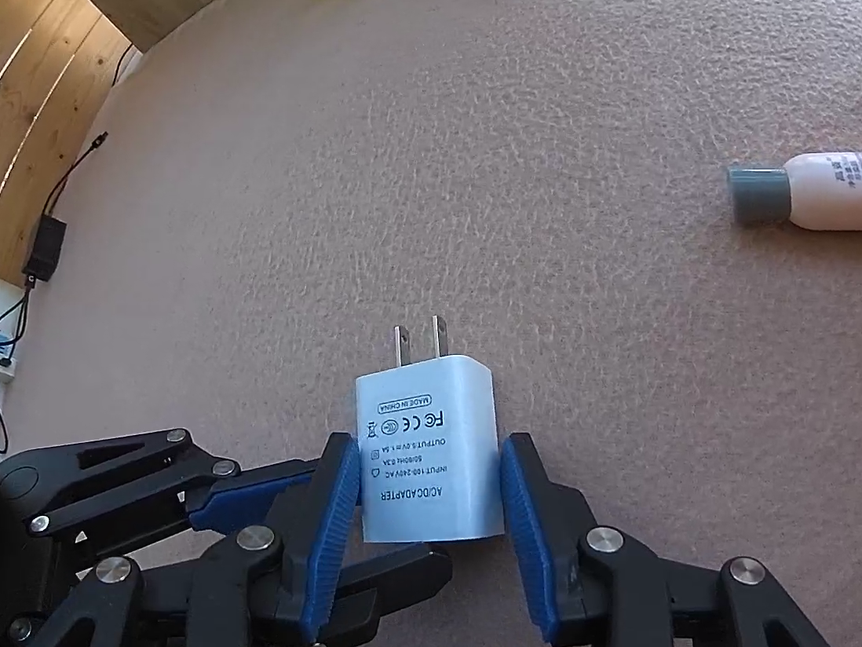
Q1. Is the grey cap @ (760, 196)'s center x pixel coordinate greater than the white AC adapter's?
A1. yes

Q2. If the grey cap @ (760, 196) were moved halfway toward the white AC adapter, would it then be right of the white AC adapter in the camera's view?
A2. yes

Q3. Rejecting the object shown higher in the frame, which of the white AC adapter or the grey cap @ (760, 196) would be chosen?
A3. the white AC adapter

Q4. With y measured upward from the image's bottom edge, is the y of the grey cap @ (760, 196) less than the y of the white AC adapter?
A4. no

